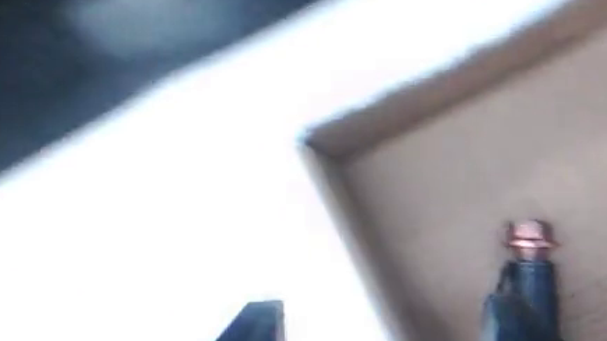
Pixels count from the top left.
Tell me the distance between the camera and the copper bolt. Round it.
32 centimeters.

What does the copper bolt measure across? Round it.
2 centimeters.

